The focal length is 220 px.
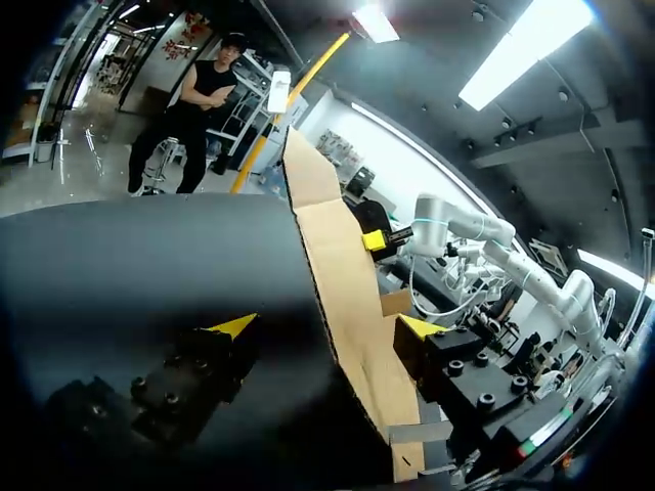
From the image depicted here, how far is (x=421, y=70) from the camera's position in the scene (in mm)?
2408

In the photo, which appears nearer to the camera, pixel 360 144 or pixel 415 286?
pixel 415 286

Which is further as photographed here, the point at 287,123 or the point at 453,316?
the point at 287,123

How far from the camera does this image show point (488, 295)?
1441mm

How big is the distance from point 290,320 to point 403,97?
4.814m

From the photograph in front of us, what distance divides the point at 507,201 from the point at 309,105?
517.9 centimetres

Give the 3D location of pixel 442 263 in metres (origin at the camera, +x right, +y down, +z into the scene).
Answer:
(2.335, 0.477, 4.016)

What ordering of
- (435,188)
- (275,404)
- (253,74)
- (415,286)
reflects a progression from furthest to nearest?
1. (435,188)
2. (253,74)
3. (415,286)
4. (275,404)

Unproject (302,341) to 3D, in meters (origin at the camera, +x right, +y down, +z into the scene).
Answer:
(-0.037, 0.139, 0.274)

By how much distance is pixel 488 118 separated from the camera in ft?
7.705

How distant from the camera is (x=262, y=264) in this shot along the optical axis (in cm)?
37.7

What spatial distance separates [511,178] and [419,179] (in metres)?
2.239

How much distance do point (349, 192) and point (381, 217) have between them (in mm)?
4171

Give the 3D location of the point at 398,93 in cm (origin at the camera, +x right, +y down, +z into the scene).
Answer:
(144.1, -306.0, 358.3)

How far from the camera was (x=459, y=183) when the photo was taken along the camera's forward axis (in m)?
4.157

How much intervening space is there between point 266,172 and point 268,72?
1820mm

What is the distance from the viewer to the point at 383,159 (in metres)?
4.608

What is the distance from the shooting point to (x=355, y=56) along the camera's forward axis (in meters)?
3.004

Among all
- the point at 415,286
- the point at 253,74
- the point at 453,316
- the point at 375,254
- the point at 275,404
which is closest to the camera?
the point at 275,404

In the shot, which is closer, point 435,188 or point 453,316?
point 453,316

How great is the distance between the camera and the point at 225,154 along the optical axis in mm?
2900

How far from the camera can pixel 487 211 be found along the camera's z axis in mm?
4128

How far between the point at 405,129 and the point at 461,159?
56.35 inches
